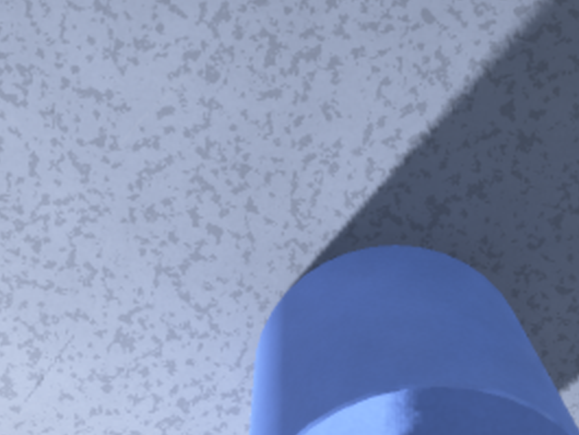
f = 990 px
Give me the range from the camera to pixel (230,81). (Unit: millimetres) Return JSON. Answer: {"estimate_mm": 166}
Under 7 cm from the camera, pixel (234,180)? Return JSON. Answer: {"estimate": false}
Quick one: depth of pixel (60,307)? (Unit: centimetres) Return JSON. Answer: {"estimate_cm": 17.8}
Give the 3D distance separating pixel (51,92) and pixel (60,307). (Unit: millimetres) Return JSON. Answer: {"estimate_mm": 38}
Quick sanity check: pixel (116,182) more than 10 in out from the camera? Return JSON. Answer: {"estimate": false}
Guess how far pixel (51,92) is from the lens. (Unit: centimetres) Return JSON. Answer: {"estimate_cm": 16.7}
